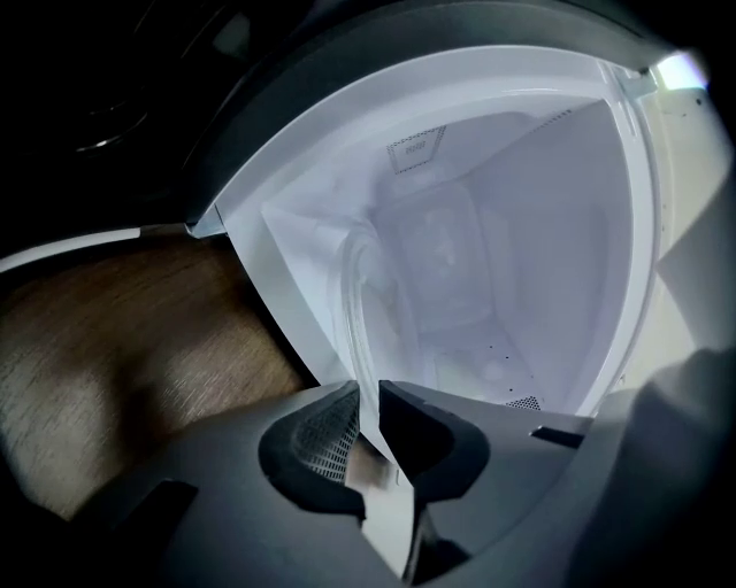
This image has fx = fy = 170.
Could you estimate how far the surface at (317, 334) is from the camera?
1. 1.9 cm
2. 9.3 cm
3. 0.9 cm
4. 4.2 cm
2
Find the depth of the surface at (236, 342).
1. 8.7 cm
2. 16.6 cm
1
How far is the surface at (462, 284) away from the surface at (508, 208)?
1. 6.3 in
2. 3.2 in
1
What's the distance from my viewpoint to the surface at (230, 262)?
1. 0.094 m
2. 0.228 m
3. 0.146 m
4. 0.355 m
1
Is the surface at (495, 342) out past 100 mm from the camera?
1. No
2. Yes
2
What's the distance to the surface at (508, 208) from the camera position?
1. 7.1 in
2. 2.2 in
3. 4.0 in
1
